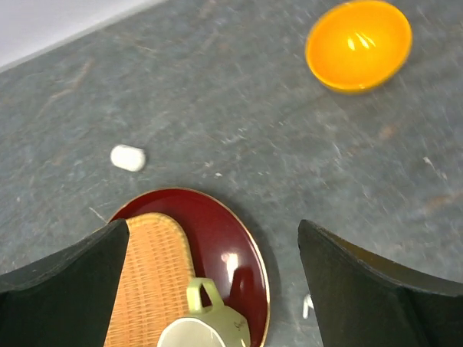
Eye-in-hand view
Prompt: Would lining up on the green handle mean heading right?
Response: no

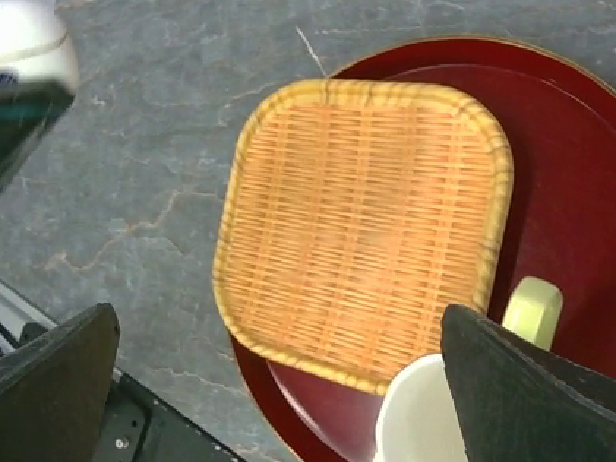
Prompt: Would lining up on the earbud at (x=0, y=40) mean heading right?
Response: no

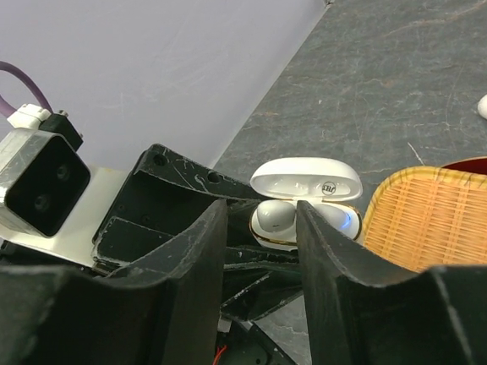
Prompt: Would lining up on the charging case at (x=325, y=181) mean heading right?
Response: yes

